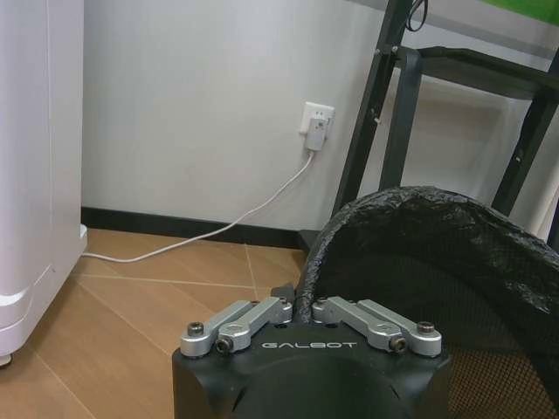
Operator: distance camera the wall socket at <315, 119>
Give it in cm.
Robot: 91.1 cm.
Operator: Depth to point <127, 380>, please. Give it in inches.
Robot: 20.2 in.
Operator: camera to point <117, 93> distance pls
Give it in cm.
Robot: 82.6 cm.
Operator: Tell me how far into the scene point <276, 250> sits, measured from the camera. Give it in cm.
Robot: 103.1 cm.
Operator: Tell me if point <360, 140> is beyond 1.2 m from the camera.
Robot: No.
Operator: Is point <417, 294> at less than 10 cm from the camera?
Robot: No.
